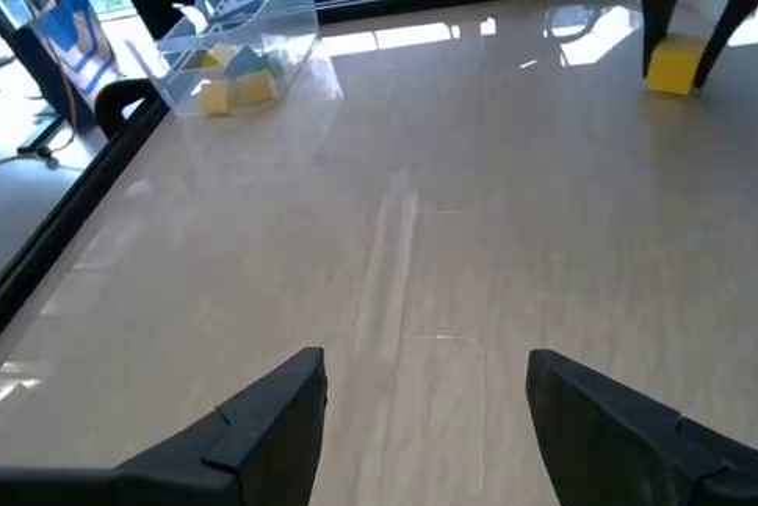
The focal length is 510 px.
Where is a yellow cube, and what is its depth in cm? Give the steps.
Position in the image: (677, 55)
Edges: (651, 56), (695, 70)
Size in pixels = sqrt((695 - 651)^2 + (70 - 56)^2) = 46 px
True size ≈ 3.1 cm
Depth = focal length * true size / size in pixels = 510 * 3.1 / 46 = 34.4 cm
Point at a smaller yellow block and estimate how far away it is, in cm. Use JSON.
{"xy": [256, 85], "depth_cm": 47.8}
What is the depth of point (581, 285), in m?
0.283
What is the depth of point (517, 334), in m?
0.272
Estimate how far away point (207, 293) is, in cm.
34.2
